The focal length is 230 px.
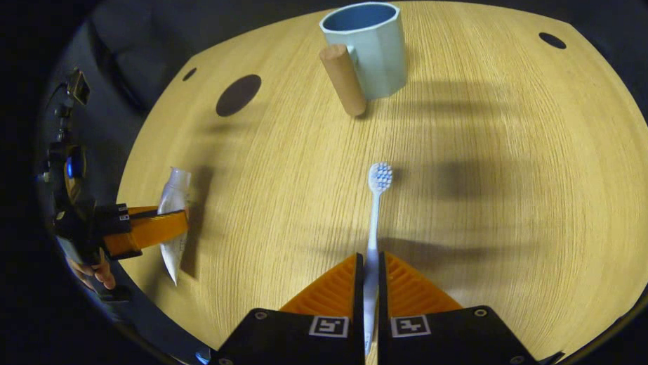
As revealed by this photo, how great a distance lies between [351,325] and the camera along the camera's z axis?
6.9cm

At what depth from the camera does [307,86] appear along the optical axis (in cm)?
26.5

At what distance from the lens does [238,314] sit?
0.190 m

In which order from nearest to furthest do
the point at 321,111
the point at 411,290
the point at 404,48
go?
1. the point at 411,290
2. the point at 404,48
3. the point at 321,111

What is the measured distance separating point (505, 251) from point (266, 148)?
259 millimetres

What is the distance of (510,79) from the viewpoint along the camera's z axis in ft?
0.540

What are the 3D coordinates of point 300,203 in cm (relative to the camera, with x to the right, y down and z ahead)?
(-2.2, 2.2, 20.6)

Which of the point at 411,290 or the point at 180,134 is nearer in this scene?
the point at 411,290

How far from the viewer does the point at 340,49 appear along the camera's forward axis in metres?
0.137

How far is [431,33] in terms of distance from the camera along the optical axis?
0.763ft

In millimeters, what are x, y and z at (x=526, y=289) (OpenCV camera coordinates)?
(151, 106, 105)

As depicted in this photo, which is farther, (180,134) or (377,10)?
(180,134)

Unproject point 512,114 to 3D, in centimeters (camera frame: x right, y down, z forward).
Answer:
(18.3, -7.3, 15.5)

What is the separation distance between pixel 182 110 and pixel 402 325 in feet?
1.682

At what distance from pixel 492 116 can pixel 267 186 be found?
0.785 feet

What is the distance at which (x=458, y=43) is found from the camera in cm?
20.8

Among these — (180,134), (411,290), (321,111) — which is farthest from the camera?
(180,134)

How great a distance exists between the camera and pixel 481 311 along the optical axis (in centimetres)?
5.8

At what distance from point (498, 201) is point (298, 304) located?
0.165 meters

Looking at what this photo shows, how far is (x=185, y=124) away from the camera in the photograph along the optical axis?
0.356 meters

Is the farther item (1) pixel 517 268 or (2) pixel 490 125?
(2) pixel 490 125

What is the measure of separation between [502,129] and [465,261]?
0.140 metres

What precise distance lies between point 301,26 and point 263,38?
3.73 inches
